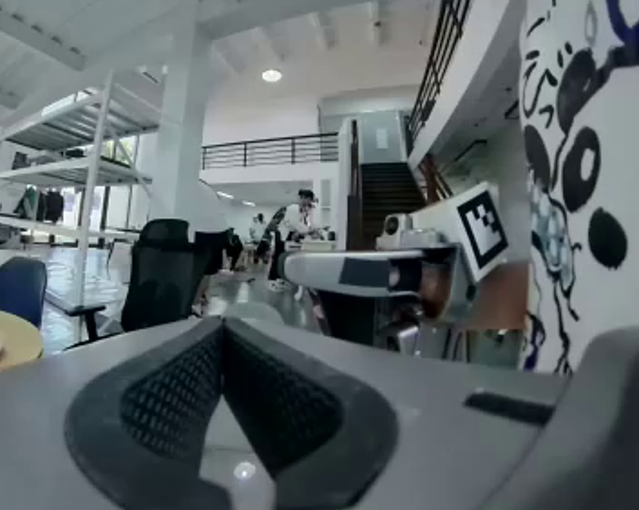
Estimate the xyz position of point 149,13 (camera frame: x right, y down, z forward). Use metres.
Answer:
(-1.279, -2.007, 1.382)

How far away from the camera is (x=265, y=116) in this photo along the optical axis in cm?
737.9

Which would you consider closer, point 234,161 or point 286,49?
point 286,49

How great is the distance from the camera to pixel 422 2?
4837mm

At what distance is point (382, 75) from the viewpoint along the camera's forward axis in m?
7.04

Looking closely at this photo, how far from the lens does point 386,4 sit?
4.91 metres

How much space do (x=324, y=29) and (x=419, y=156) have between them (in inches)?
158.64

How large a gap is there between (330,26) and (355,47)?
154.4 centimetres

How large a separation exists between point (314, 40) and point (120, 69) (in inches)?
238.79

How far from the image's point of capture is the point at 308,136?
735.6 cm

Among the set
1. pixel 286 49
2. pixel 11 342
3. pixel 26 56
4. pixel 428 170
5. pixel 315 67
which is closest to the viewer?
pixel 11 342

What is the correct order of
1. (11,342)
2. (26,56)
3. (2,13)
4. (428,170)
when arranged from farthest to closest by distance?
(428,170) → (26,56) → (2,13) → (11,342)

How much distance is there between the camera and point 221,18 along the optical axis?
1426 millimetres

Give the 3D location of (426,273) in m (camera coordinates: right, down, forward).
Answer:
(0.087, 0.017, 0.239)

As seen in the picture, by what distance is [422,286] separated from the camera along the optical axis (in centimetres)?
24.1

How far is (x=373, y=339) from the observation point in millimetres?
266

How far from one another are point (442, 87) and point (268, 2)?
2897 mm

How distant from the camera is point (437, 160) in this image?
549.3 centimetres

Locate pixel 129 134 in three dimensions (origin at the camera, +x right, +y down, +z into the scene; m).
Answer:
(-1.519, -0.954, 1.707)

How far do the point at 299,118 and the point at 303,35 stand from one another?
2.35 metres

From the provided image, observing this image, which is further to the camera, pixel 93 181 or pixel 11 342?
pixel 93 181

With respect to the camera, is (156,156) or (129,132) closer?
(156,156)

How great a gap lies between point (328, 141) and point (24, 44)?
721.9cm
